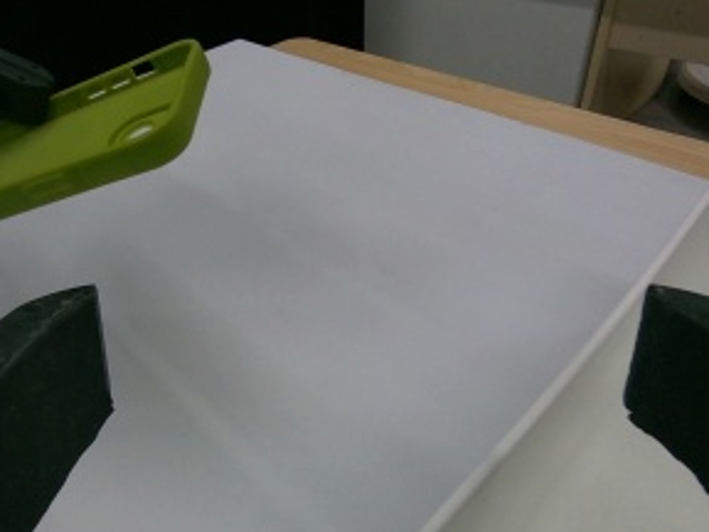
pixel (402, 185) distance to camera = 15.6 inches.
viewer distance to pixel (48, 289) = 12.7 inches.
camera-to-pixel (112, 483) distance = 8.8 inches.
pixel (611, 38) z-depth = 54.5 inches.
